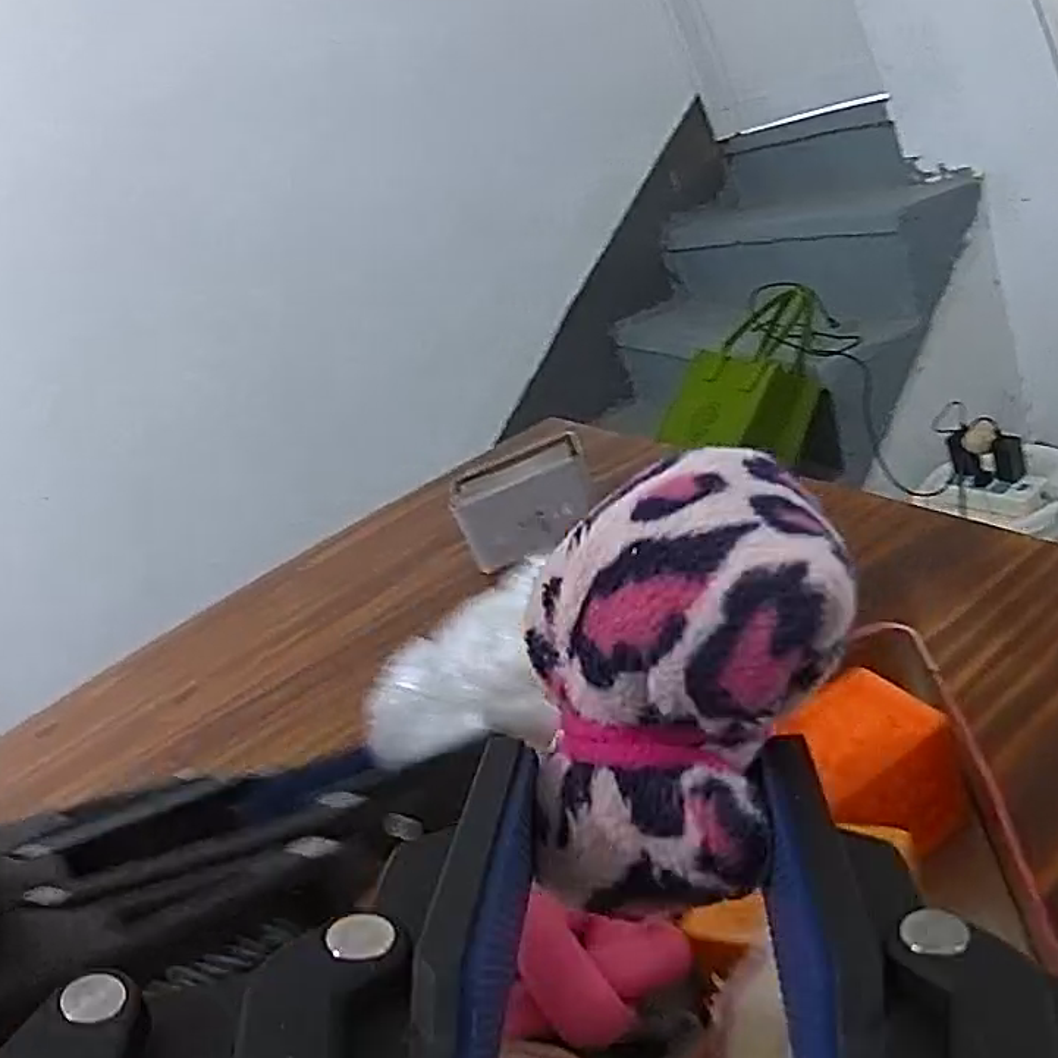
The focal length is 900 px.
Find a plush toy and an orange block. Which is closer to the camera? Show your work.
Plush toy: pixel (696, 600), depth ≈ 9.7 cm
Orange block: pixel (882, 747), depth ≈ 26.2 cm
Compare the depths: 9.7 < 26.2
Closer: plush toy
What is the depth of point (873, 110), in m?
1.54
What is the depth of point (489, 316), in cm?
209.7
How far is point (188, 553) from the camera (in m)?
1.93
